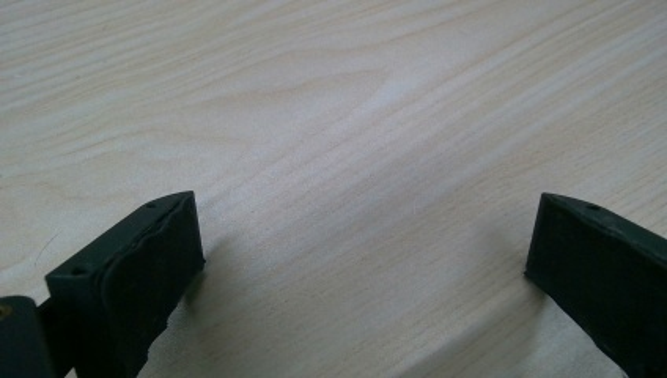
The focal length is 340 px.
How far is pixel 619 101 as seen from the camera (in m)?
0.13

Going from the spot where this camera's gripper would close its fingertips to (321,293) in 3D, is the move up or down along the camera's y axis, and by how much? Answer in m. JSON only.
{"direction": "down", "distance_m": 0.022}

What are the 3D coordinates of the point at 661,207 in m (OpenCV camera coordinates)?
(0.105, 0.006, 0.108)

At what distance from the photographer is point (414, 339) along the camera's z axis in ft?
0.30

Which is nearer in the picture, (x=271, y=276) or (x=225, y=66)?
(x=271, y=276)

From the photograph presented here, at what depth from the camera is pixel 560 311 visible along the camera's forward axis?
9.5 centimetres

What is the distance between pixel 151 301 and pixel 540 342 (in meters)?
0.10

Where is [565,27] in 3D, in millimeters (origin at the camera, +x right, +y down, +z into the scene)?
(98, -68, 143)

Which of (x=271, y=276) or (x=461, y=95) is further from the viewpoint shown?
(x=461, y=95)

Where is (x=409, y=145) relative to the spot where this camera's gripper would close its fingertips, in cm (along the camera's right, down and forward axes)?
(1.7, -2.2, 0.4)

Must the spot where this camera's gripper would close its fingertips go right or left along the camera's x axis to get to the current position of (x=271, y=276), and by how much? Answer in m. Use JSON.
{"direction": "left", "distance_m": 0.028}

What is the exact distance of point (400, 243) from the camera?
4.05 inches

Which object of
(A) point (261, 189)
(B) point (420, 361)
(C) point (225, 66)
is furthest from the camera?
(C) point (225, 66)

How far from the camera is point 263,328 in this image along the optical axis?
93 millimetres

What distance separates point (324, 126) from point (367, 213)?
35 millimetres

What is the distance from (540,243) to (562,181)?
0.04 meters

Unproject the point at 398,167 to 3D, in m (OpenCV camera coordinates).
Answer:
(0.022, -0.007, 0.114)

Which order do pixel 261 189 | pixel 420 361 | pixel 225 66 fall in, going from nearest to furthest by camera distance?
pixel 420 361, pixel 261 189, pixel 225 66

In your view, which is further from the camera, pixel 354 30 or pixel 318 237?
pixel 354 30

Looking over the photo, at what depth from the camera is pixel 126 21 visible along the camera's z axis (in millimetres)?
143

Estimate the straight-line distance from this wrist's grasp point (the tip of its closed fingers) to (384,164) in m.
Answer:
0.02

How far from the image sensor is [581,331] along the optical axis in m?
0.09

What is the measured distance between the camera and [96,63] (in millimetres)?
133

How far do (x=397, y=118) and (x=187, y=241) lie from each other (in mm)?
80

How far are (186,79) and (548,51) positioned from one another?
144mm

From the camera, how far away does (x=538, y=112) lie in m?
0.12

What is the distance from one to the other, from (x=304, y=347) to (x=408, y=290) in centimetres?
3.3
